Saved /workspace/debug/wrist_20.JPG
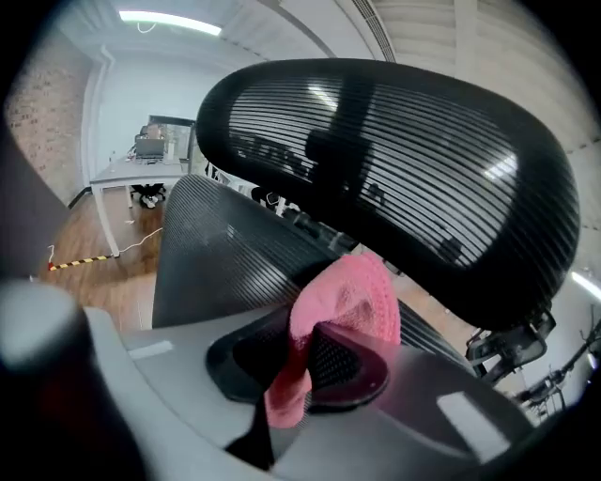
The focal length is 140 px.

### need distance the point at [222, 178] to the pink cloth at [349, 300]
263.1 centimeters

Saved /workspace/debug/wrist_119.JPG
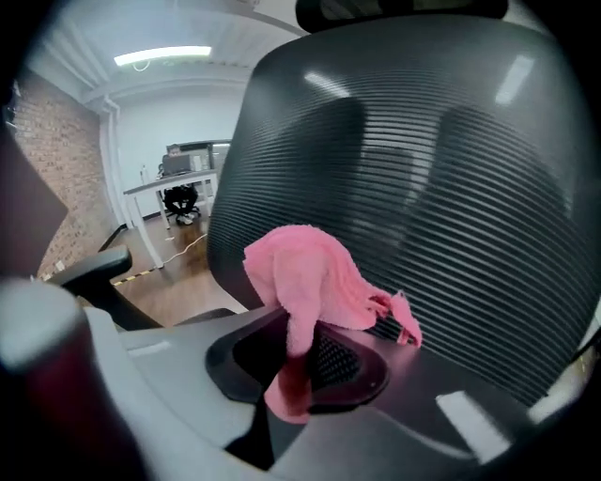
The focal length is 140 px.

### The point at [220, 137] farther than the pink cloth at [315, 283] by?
229.4 centimeters

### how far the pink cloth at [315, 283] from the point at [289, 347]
5.5 centimeters

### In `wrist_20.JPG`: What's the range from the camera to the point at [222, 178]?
208.9 centimeters

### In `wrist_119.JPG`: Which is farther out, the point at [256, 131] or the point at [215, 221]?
the point at [215, 221]

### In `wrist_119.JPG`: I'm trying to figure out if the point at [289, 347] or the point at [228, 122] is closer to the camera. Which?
the point at [289, 347]

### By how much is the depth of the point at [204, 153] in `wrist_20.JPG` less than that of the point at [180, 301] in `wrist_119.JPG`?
57.3 centimeters

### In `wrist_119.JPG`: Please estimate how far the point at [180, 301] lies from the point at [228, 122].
332.8 centimeters

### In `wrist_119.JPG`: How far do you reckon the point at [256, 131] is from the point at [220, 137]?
340.4 centimeters

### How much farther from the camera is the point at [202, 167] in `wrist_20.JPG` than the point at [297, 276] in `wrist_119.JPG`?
244.2 centimeters

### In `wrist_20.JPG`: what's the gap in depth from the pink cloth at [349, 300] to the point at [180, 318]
5.7 centimeters

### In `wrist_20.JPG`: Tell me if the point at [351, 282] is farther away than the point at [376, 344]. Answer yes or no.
yes

